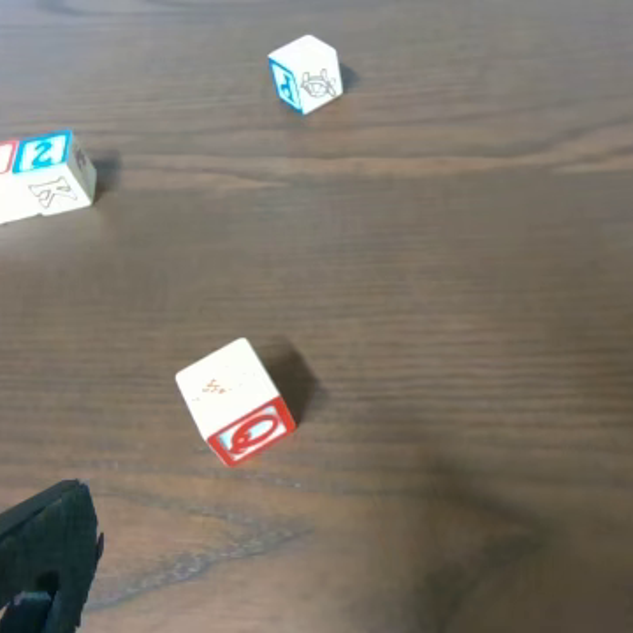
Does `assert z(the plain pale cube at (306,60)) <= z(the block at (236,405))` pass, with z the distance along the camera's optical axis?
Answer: No
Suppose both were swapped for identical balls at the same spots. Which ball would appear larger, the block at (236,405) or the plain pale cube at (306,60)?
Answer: The block
